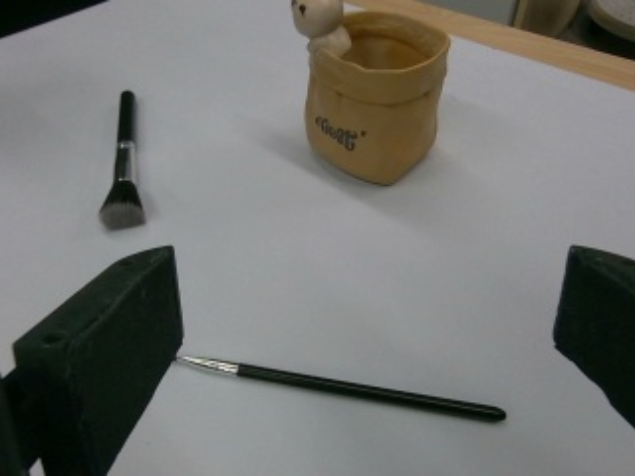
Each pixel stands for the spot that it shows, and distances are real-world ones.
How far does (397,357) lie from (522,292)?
7.3 cm

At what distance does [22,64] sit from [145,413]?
0.381 meters

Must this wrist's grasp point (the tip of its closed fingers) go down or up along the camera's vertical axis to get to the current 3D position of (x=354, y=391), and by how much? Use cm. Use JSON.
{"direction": "down", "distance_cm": 5.9}

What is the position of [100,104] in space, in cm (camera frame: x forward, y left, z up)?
(35.2, 17.5, 10.8)

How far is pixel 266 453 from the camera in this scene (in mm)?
171

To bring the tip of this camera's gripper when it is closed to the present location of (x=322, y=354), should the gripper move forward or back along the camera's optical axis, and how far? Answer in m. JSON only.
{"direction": "forward", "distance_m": 0.085}

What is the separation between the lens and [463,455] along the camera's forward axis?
6.51 inches

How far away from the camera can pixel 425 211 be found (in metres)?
0.252

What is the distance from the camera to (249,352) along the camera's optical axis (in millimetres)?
200

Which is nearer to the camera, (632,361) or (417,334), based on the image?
(632,361)

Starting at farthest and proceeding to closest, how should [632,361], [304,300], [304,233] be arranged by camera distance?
[304,233] > [304,300] > [632,361]

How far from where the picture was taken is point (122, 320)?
0.233 ft

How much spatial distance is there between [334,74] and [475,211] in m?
0.111

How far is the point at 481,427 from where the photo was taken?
6.76 inches

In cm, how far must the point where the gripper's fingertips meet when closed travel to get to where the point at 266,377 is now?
10.1

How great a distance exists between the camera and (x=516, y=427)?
0.171m

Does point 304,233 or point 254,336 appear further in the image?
point 304,233

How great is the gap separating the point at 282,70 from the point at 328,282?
0.225 m

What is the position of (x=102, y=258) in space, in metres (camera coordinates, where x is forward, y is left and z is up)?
(0.243, 0.120, -0.012)

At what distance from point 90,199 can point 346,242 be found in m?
0.167

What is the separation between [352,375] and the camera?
19.0 cm

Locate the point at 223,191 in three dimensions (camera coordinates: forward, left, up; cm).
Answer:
(27.4, 5.9, 2.9)

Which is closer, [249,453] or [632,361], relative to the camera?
[632,361]

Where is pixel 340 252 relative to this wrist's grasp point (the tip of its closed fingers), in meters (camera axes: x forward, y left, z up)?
(0.123, -0.001, -0.002)

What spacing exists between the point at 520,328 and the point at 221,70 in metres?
0.316

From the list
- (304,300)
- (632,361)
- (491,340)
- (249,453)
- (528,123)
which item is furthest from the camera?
(528,123)

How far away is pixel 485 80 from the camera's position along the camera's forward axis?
1.121 ft
